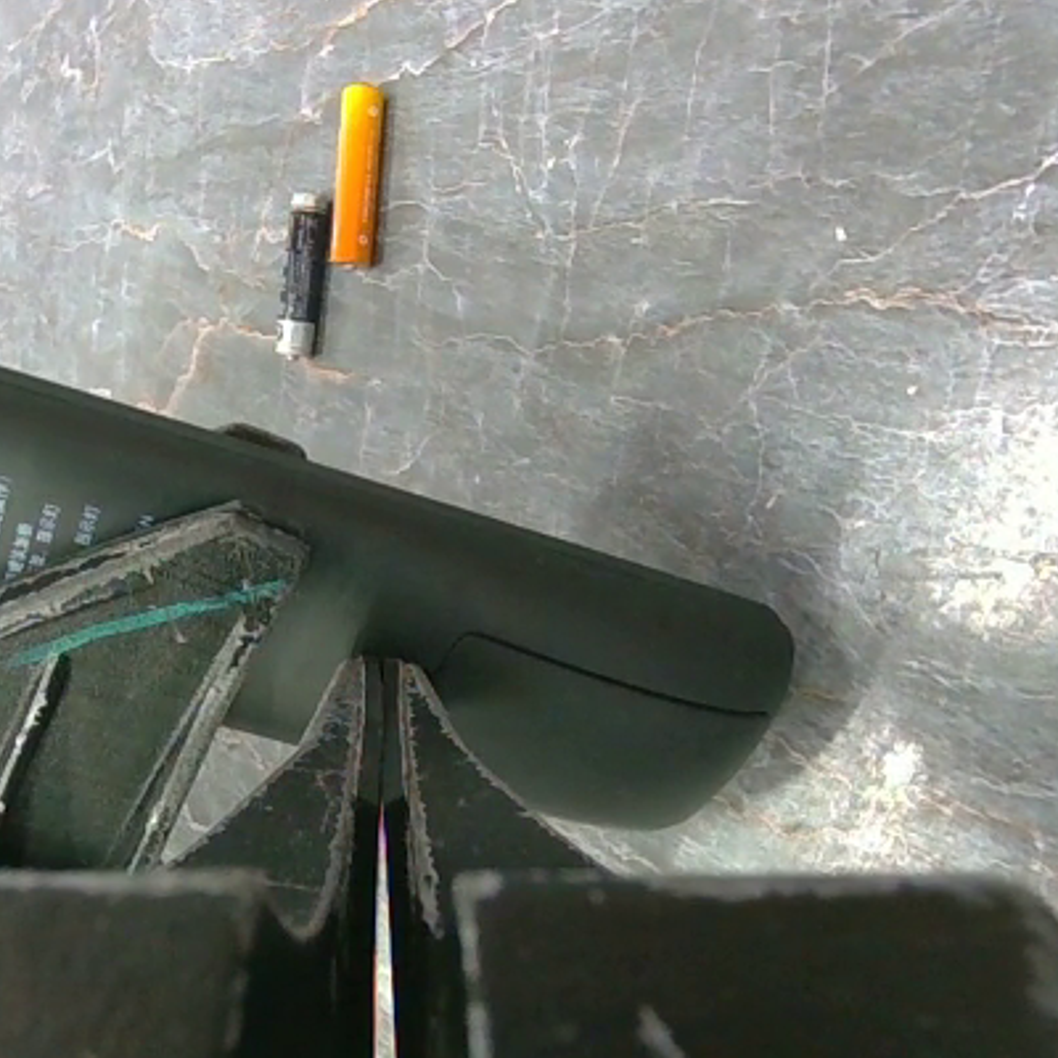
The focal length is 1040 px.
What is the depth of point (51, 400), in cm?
12.9
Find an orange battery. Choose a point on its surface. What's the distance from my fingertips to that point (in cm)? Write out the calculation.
Where the fingertips would meet: at (379, 686), depth ≈ 14.9 cm
Orange battery: at (361, 101), depth ≈ 25.0 cm
Forward = object depth - fingertip depth = 25.0 - 14.9 = 10.1 cm
Right of the fingertips ≈ -0.6 cm
Down from the fingertips ≈ -12.9 cm
Straight-line distance = √(forward² + right² + down²) = √(10.1² + (-0.6)² + (-12.9)²) = 16.4 cm
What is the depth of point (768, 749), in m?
0.180
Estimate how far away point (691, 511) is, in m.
0.191
